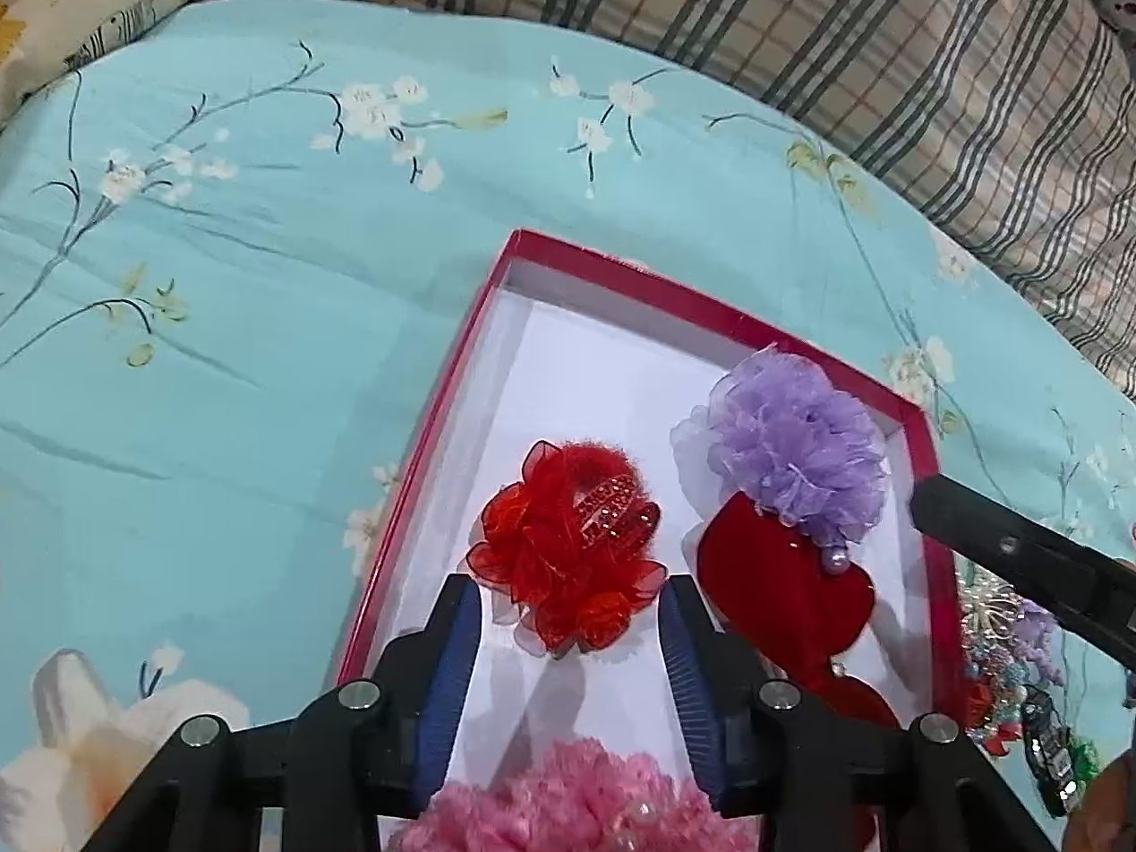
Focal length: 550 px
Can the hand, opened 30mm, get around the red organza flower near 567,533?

no

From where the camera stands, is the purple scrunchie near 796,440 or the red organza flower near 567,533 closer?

the red organza flower

